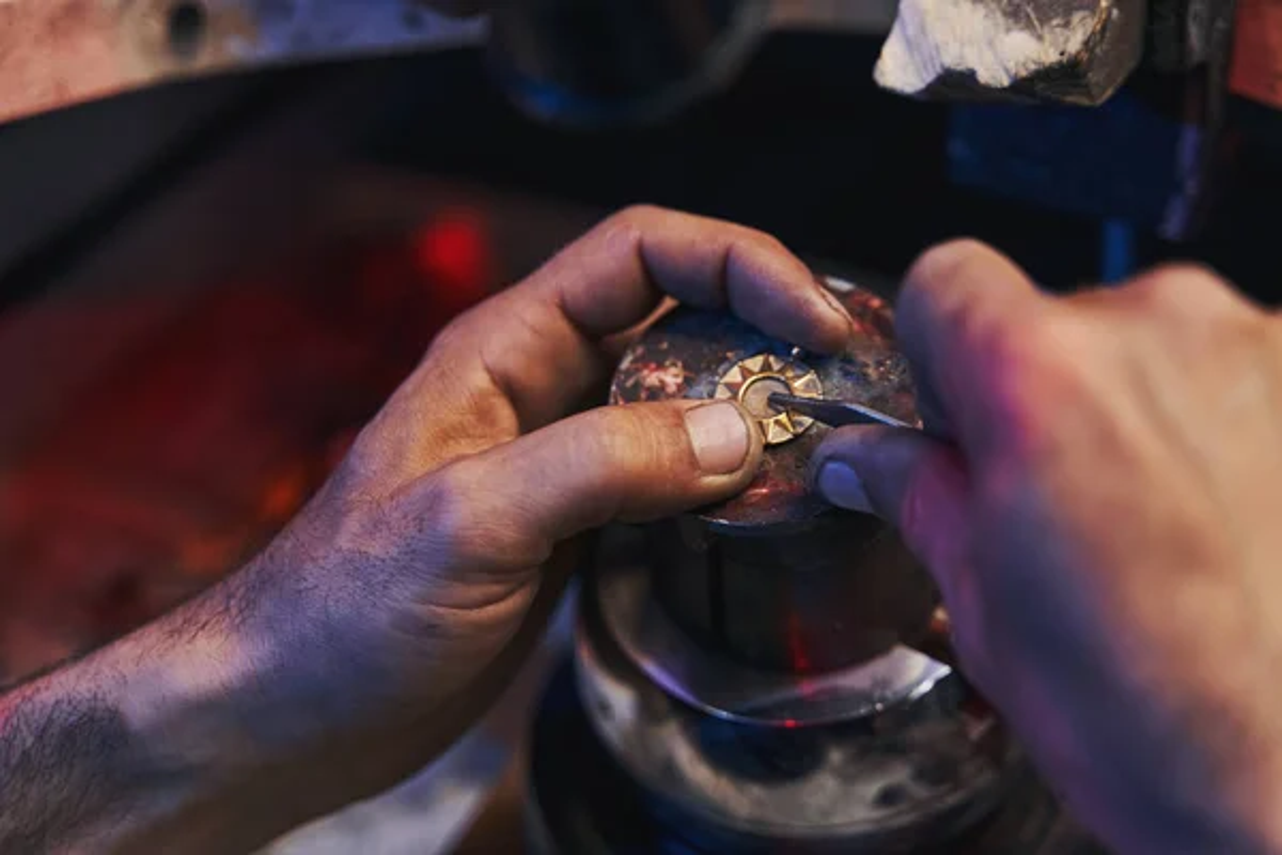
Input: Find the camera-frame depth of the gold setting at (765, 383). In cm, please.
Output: Close to 43.7 cm.
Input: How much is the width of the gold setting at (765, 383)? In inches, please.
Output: Maybe 0.9 in.
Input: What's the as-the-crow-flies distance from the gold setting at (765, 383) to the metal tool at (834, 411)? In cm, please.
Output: Around 2.3 cm, point to point.
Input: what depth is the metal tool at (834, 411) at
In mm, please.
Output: About 419 mm.
